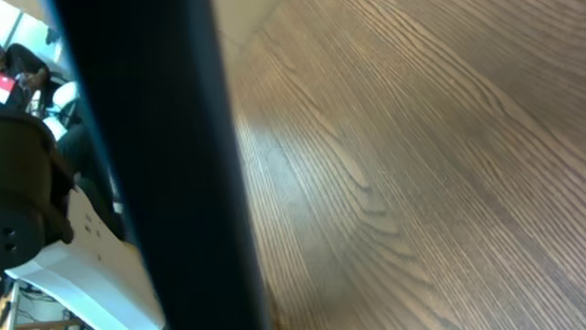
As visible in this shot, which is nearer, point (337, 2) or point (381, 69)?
point (381, 69)

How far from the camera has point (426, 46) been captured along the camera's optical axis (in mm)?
559

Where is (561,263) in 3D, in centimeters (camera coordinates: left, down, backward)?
(-19.8, 7.3, -38.3)

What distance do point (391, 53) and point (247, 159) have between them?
27.1 cm

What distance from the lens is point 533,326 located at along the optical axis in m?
0.380

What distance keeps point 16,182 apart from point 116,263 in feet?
0.370

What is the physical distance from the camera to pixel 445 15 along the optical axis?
1.824ft

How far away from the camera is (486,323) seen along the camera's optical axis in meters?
0.404

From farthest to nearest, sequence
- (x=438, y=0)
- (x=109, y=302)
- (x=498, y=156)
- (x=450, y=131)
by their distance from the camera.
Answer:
1. (x=438, y=0)
2. (x=450, y=131)
3. (x=498, y=156)
4. (x=109, y=302)

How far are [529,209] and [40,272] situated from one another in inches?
14.82

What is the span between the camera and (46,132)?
30.4cm

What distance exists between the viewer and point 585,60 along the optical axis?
1.401 ft

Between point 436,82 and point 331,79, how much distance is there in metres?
0.171

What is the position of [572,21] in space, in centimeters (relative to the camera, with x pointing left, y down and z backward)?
(-24.2, -12.7, -44.7)

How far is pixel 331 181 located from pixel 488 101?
0.196 m

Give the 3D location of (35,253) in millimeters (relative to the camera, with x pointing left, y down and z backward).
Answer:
(155, 54, -272)

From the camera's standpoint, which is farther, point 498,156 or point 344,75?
point 344,75

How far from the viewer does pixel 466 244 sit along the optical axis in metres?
0.441

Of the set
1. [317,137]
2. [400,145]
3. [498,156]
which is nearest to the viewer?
[498,156]

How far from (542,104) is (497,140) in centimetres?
4.6

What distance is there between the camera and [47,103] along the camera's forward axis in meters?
2.978

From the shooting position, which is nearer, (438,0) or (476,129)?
(476,129)

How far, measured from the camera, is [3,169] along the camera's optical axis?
0.256m
